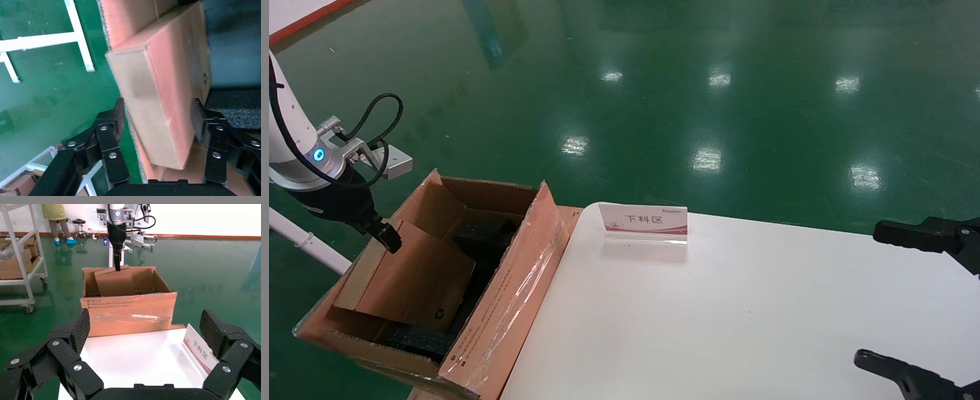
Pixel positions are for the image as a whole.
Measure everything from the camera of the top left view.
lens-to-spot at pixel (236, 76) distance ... 0.368 m.
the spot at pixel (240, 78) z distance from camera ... 0.365 m.
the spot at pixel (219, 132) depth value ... 0.111 m.
